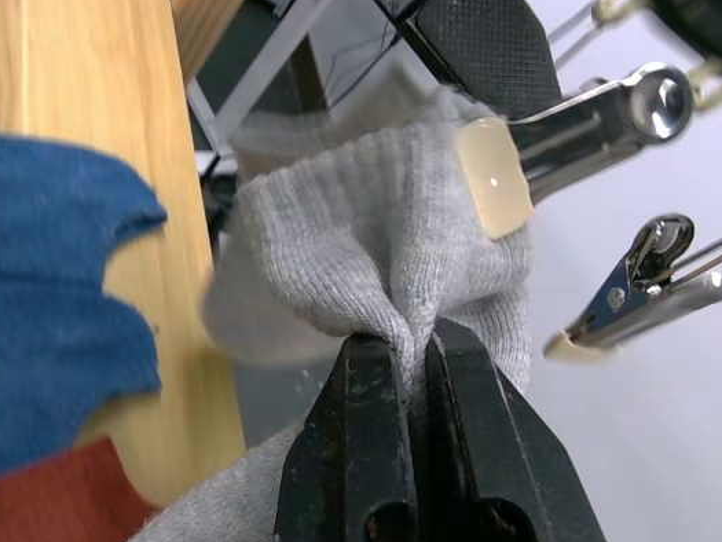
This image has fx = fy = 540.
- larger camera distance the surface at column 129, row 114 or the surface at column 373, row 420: the surface at column 129, row 114
